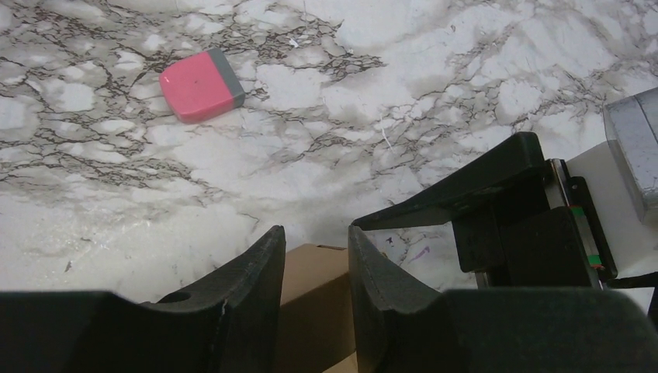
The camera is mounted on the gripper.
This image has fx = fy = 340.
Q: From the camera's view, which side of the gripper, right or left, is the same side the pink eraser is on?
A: Left
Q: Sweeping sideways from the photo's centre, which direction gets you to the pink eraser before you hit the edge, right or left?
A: Left
